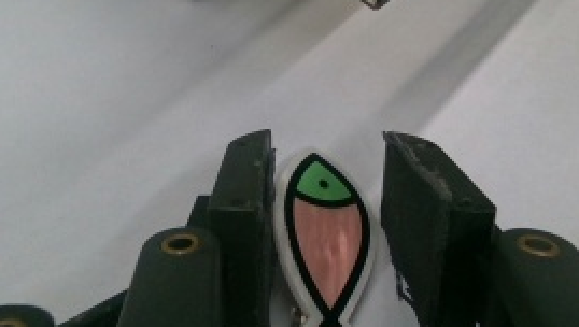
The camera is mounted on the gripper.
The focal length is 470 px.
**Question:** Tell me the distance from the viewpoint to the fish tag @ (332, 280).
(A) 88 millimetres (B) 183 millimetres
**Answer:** A

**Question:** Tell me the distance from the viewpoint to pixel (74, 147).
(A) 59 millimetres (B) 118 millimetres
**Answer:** B

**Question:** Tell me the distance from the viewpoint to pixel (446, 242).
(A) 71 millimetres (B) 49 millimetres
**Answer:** A

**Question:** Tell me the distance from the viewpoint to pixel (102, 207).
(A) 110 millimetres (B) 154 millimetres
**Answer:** A

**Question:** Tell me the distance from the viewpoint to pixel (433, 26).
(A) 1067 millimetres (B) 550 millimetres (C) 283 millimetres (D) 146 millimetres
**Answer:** D

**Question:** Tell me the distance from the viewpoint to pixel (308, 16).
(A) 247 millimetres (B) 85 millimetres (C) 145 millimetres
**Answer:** C

